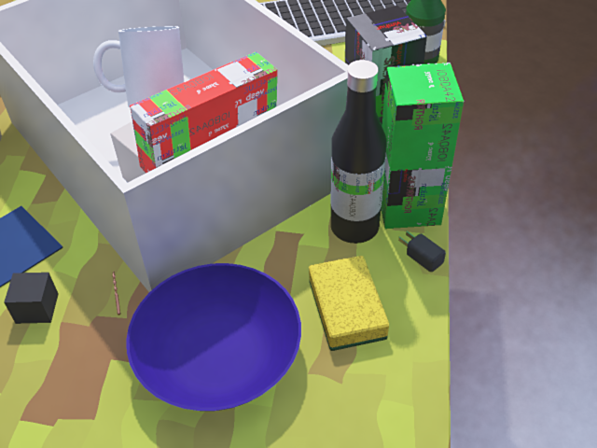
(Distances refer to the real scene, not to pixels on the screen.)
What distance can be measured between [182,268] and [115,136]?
0.195 m

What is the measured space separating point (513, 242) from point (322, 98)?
109.9cm

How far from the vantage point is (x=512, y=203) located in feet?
6.089

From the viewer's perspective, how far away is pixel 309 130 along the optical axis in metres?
0.826

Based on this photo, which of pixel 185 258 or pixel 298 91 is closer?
pixel 185 258

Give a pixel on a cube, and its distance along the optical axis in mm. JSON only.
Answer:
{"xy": [31, 298], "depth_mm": 780}

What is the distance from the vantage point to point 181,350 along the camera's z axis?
0.774m

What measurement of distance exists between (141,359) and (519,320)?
3.594 feet

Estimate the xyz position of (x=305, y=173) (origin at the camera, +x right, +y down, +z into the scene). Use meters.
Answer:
(0.008, -0.061, 0.870)

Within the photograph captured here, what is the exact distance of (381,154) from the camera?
0.782 metres

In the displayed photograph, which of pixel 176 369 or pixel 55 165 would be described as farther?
pixel 55 165

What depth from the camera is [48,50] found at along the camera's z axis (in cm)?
100.2

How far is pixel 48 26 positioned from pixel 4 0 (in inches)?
14.06

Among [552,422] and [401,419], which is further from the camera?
[552,422]

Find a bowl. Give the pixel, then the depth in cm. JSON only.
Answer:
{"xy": [214, 337], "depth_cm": 78.4}

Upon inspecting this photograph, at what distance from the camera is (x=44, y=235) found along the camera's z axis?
89.0cm

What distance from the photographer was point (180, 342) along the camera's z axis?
78.0 cm

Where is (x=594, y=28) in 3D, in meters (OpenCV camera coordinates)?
(0.967, -0.638, 2.374)

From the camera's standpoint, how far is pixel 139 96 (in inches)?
36.06
